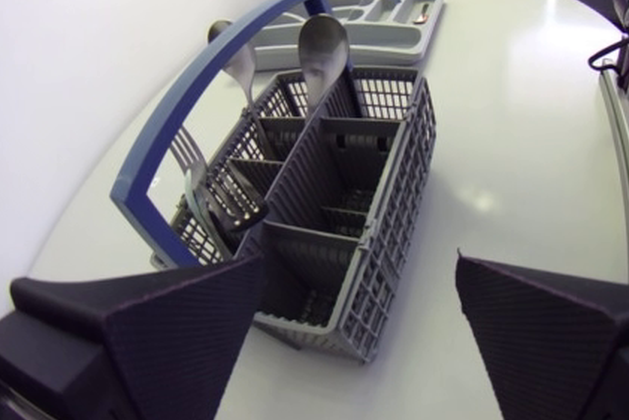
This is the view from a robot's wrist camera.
**Question:** How wide is the spoon at <321, 42>, for grasping purposes in cm?
**Answer:** about 3.4 cm

**Question:** How far is the basket at <335, 165> from where the picture was taken in cm?
**Answer:** about 30.6 cm

**Question:** camera to the spoon at <321, 42> distance pls
Answer in cm.
**Answer:** about 24.2 cm

